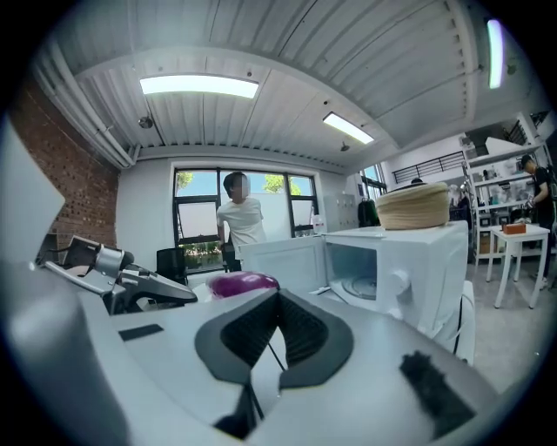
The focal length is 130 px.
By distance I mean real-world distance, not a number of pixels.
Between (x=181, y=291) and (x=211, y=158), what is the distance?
2935 mm

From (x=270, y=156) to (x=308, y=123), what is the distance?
1125 mm

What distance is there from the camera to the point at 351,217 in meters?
3.307

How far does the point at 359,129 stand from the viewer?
163.4cm

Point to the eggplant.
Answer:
[242, 283]

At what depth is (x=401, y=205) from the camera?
0.241 m

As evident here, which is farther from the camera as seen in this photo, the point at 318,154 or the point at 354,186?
the point at 354,186

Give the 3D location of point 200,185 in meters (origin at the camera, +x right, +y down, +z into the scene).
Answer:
(-1.719, -0.831, 2.497)

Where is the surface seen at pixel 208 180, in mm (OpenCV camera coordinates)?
(-1576, -939, 2571)

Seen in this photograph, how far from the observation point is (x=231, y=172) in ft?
9.123

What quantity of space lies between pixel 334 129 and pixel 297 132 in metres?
0.744

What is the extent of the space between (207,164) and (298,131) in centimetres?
197.4

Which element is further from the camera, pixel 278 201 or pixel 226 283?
pixel 278 201

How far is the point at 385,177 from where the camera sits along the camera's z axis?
3924 millimetres

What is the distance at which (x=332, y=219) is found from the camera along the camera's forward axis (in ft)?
10.594

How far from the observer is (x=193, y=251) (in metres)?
2.366

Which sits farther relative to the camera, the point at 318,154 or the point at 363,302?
the point at 318,154

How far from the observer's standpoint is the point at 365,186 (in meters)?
4.179
